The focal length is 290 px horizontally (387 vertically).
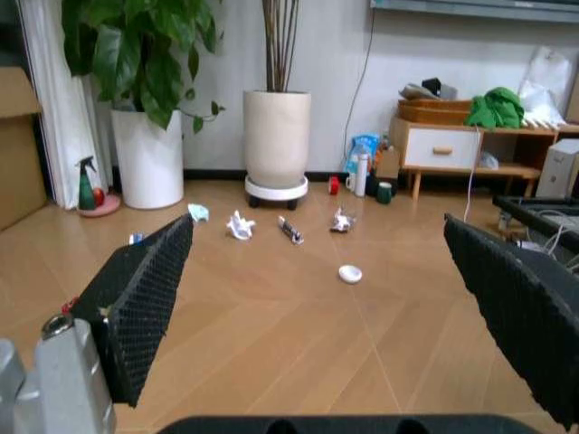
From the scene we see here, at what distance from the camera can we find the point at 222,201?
181.9cm

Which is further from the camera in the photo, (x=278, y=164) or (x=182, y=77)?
(x=182, y=77)

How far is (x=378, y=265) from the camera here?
1.28m

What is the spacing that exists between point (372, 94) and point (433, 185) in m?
0.73

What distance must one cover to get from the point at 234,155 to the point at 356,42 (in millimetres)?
1046

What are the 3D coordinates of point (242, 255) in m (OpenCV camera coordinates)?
(-0.197, 0.122, 1.298)

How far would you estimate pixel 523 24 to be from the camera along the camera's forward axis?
2.06 metres

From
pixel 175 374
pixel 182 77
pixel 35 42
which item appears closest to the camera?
pixel 175 374

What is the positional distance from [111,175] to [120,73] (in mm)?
756

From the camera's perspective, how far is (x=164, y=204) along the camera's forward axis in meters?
1.69

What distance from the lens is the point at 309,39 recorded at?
1969 millimetres

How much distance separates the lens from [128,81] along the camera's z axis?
1.32 m

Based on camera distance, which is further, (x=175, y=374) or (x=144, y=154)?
(x=144, y=154)

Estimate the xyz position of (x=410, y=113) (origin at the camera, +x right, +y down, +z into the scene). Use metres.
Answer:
(0.825, -0.526, 1.925)

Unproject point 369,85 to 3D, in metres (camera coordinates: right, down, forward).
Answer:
(0.596, -0.716, 2.073)

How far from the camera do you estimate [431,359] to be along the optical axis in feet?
2.83

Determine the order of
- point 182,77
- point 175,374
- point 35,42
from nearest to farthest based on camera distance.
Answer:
point 175,374, point 35,42, point 182,77

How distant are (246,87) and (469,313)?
166.2cm

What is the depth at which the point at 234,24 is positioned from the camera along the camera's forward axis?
192.8 centimetres

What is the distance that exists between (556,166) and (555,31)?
85.5 cm

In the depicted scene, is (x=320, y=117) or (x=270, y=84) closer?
(x=270, y=84)

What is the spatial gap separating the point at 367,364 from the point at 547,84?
2.35m

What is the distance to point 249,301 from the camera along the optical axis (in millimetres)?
1043
